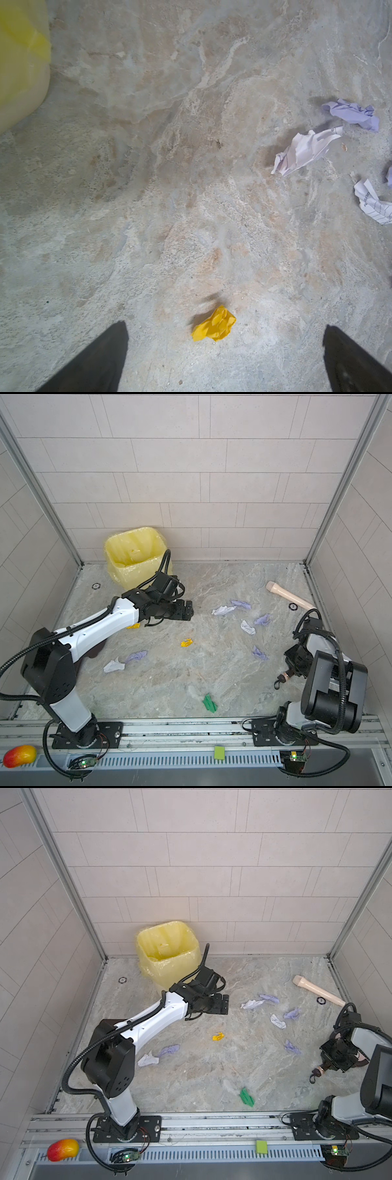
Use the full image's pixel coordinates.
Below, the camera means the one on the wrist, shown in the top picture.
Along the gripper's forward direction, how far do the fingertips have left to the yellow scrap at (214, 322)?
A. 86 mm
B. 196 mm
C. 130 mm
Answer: A.
